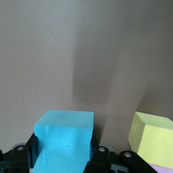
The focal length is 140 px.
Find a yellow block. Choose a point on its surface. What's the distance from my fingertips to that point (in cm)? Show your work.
Where the fingertips would meet: pixel (64, 140), depth ≈ 16.4 cm
Yellow block: pixel (157, 138), depth ≈ 20.6 cm
Forward = object depth - fingertip depth = 20.6 - 16.4 = 4.2 cm
Right of the fingertips ≈ 13.5 cm
Down from the fingertips ≈ 1.3 cm
Straight-line distance = sqrt(forward^2 + right^2 + down^2) = sqrt(4.2^2 + 13.5^2 + 1.3^2) = 14.2 cm
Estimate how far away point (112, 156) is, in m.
0.11
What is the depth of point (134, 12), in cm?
23.4
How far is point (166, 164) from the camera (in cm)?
21.0
